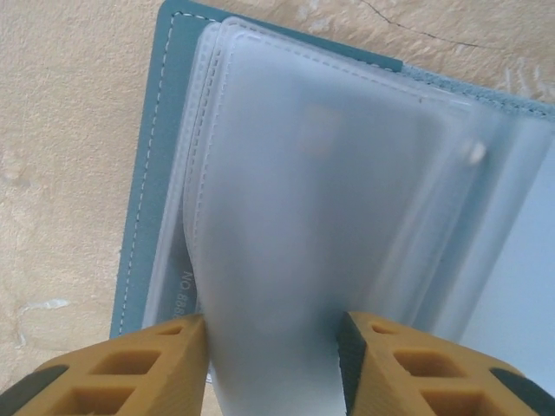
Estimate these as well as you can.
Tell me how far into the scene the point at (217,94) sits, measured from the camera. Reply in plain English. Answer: Close to 78 mm.
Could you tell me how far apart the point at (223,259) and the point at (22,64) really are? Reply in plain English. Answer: roughly 78 mm
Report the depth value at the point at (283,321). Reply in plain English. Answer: Looks like 88 mm.
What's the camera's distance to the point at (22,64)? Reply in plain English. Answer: The point at (22,64) sits about 94 mm away.
